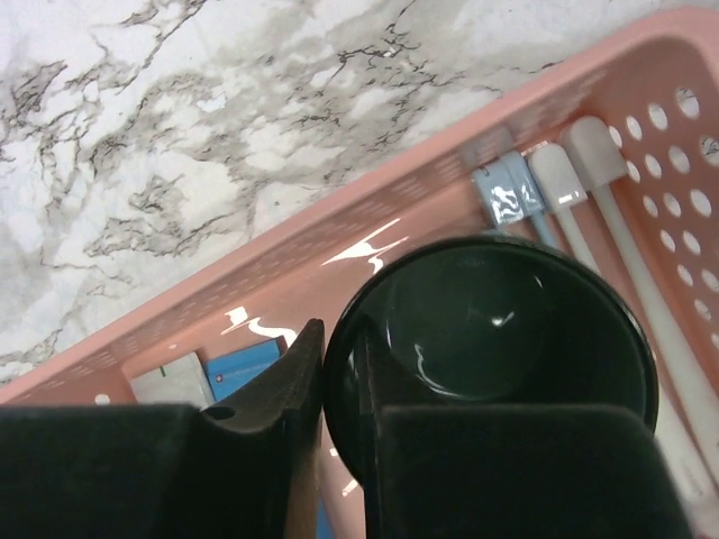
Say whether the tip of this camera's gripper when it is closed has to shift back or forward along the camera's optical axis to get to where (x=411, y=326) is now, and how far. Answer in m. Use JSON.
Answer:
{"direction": "forward", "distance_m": 0.037}

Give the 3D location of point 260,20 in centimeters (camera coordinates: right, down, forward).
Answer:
(-4.9, -12.0, 20.8)

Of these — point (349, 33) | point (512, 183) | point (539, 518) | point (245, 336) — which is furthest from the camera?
point (245, 336)

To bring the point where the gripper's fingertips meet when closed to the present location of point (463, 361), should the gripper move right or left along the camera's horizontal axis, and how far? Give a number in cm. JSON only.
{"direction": "right", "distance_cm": 4.7}

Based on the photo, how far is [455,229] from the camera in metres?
0.200

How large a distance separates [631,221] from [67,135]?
28.4 centimetres

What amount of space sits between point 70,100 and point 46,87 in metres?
0.016

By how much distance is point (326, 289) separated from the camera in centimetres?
21.7

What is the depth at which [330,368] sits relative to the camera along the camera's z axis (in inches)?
5.00

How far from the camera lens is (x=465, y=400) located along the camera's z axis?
0.594ft

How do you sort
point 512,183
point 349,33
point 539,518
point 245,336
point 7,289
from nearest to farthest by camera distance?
point 539,518 < point 512,183 < point 349,33 < point 245,336 < point 7,289

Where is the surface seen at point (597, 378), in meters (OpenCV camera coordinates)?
(0.077, 0.035, 0.143)

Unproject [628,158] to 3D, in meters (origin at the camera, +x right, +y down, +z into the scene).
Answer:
(0.102, -0.044, 0.167)

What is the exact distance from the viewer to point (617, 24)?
0.179 m

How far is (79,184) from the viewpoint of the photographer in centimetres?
24.1

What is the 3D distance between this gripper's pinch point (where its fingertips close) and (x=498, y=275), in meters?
0.067

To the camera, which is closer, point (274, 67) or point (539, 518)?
point (539, 518)

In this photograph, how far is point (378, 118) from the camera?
0.203 metres

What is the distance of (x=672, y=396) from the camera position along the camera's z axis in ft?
0.626

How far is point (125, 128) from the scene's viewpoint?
0.756 ft

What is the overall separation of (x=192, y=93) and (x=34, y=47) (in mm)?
98

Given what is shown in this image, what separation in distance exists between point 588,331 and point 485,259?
0.046m

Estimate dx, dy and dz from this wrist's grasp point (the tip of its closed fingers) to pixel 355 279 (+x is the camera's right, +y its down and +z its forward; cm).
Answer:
(0.2, -1.6, 6.4)

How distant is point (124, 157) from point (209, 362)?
0.118 m

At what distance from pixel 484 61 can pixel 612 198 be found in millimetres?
80

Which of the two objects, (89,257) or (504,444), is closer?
(504,444)

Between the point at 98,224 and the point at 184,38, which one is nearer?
the point at 184,38
